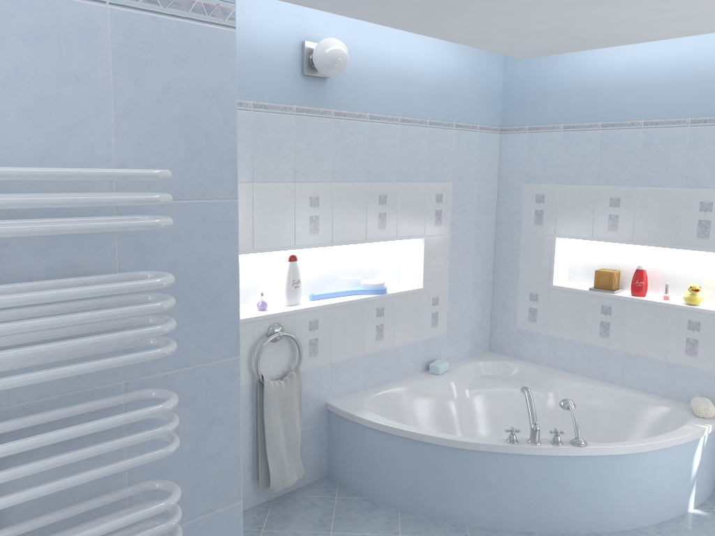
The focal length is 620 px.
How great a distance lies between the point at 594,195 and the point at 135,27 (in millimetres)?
3304

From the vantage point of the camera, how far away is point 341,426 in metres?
3.40

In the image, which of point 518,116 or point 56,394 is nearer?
point 56,394

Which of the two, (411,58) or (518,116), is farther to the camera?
(518,116)

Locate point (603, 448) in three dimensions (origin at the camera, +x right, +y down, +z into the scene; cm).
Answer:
(117, 86, 295)

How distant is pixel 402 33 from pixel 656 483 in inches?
108

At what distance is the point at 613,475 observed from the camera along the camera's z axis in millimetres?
2990

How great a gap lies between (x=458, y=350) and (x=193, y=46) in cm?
340

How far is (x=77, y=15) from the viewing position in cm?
102

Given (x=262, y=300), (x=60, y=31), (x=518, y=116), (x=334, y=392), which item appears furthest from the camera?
(x=518, y=116)

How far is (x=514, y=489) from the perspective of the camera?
2995mm

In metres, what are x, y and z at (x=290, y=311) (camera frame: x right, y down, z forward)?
(-0.35, 0.23, 3.21)

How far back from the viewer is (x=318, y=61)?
9.78ft

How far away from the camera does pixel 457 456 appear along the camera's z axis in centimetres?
303

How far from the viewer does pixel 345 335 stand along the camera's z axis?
3.51 m

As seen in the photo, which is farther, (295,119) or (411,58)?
(411,58)

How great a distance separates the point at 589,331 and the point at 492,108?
161 centimetres

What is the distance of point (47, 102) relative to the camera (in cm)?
101

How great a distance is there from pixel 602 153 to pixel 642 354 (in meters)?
1.23

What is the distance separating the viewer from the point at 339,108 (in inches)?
129

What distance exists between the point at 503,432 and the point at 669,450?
1.06 metres

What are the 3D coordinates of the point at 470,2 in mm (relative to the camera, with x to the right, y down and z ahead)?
(451, -1055, 2459)

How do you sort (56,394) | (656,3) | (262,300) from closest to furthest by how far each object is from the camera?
(56,394) → (656,3) → (262,300)
